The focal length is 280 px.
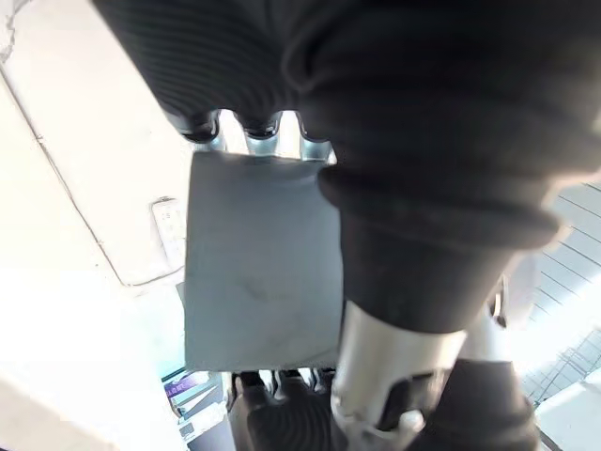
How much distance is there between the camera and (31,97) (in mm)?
488

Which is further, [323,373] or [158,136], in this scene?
[158,136]

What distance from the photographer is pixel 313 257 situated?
109mm

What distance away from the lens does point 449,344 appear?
62mm

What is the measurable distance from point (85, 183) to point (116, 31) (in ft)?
2.398

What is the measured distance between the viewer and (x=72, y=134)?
1.835 ft

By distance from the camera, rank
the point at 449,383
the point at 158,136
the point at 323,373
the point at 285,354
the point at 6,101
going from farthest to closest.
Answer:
the point at 158,136 > the point at 6,101 > the point at 449,383 > the point at 323,373 > the point at 285,354

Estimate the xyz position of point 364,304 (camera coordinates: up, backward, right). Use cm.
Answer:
(-1.6, -6.3, 1.2)

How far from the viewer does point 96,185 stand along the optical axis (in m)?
0.648

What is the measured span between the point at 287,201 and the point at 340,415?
0.074 meters

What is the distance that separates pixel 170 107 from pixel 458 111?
7.5 centimetres

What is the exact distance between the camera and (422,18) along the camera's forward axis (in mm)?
40

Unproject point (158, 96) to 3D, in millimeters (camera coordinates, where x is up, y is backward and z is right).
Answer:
(38, -79, -42)

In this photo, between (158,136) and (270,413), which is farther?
(158,136)

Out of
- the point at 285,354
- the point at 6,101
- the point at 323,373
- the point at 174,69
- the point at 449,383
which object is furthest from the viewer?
the point at 6,101

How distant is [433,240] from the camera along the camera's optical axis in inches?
1.98

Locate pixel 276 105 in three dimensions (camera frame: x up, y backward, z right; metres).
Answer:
(0.033, -0.073, -0.008)

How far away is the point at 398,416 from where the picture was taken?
72 millimetres

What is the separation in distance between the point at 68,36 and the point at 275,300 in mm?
630

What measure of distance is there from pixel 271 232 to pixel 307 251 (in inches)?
0.63

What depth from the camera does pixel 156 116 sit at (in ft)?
2.033

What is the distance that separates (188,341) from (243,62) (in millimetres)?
97
